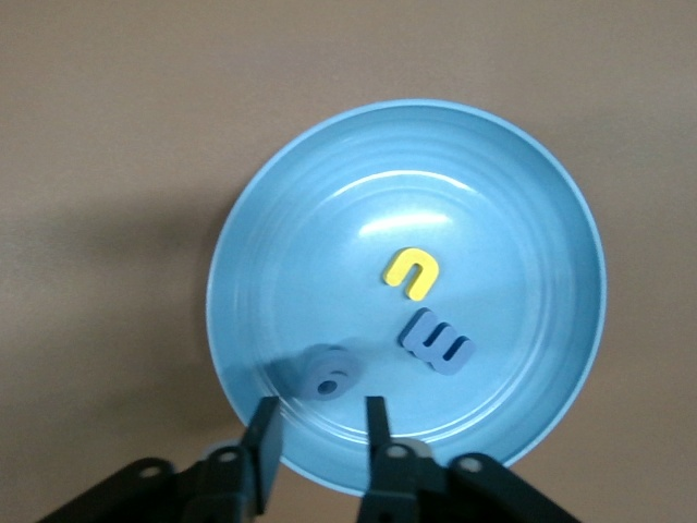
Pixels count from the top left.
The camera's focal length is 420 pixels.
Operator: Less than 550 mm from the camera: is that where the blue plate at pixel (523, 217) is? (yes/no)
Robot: yes
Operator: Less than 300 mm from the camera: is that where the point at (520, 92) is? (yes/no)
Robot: yes
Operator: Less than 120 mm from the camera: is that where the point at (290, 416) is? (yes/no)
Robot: no
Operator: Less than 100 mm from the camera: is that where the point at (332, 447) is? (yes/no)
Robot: no
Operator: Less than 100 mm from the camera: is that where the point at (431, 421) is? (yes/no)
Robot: no
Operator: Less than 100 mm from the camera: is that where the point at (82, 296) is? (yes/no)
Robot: no
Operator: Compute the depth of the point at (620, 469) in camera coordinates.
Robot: around 259 mm
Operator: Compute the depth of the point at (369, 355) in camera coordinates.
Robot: around 225 mm
